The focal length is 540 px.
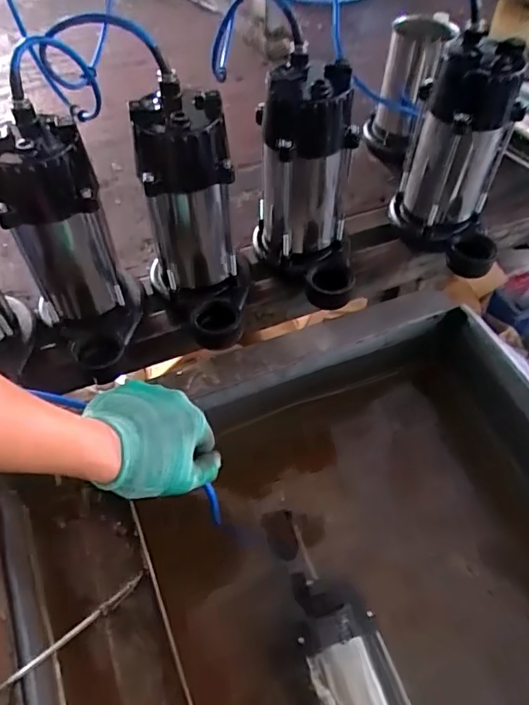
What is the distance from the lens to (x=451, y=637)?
0.547 m

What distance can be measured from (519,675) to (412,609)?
109mm

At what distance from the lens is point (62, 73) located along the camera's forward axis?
0.609m

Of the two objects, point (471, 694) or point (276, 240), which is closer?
point (471, 694)

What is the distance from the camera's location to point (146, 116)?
1.616ft

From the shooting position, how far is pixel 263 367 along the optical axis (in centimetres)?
58.8

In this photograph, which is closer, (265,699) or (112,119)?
(265,699)

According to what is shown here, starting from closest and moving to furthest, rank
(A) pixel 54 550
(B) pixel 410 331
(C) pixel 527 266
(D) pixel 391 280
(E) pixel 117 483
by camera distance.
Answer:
(E) pixel 117 483 < (A) pixel 54 550 < (B) pixel 410 331 < (D) pixel 391 280 < (C) pixel 527 266

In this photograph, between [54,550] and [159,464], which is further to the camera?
[54,550]

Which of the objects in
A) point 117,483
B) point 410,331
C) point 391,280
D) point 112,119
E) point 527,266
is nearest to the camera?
point 117,483

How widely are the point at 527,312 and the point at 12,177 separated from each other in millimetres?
1390

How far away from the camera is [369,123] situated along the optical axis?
0.831 m

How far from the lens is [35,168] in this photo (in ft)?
1.499

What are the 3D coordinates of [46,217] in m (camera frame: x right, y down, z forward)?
(-0.189, -0.117, 0.471)

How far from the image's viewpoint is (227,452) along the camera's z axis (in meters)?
0.695

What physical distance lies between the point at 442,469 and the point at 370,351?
0.159m

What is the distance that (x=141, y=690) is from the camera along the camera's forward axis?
0.420 meters

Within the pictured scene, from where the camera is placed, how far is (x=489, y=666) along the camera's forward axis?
0.530 m

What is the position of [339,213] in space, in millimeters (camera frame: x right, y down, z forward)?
(88, -163, 638)

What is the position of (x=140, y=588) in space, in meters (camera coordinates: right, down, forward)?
(-0.103, 0.197, 0.454)

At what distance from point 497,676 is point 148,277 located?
571 millimetres

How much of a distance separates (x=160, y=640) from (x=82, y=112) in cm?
59.1

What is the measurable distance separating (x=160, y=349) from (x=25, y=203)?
231 millimetres
